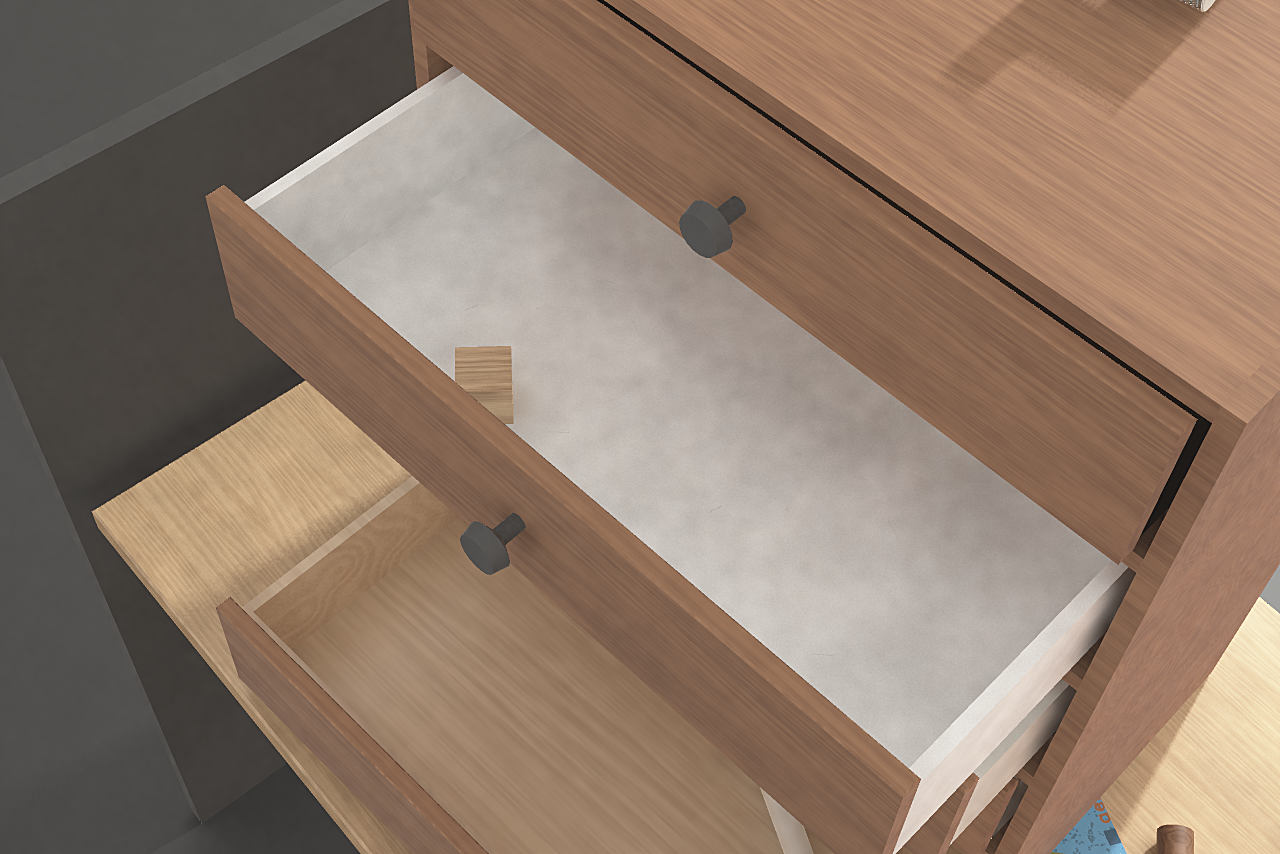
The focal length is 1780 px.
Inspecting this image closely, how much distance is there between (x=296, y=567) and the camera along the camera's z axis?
48.09 inches

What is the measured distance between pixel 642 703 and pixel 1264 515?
1.586 feet

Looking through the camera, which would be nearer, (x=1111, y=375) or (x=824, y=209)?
(x=1111, y=375)

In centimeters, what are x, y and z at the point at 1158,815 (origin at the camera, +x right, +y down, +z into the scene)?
(36.1, 27.1, 124.1)

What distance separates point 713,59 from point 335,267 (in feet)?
1.023

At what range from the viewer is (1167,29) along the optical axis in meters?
0.825

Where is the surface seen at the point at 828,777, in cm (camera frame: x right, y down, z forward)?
(8.3, 15.5, 78.5)

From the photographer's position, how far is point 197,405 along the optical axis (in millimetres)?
1412

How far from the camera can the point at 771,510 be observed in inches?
36.99

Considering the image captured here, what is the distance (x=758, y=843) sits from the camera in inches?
47.31

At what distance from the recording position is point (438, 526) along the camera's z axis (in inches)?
52.31

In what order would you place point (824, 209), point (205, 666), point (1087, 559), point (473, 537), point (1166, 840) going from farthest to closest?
point (205, 666) > point (1166, 840) > point (1087, 559) > point (473, 537) > point (824, 209)

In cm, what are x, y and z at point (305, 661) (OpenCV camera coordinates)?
(-23.9, 16.7, 127.0)

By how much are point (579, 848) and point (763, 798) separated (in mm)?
131

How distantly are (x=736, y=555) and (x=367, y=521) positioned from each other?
402 mm

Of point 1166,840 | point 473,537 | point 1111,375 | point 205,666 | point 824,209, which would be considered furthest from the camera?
point 205,666

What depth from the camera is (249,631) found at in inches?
46.09

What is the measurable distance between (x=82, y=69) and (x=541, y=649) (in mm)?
1595

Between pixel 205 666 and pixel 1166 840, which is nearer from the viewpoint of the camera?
pixel 1166 840

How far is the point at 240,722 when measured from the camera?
1.802m

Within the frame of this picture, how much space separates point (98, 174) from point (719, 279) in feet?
1.435

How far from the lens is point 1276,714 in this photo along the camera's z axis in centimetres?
128.9

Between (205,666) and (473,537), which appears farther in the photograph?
(205,666)
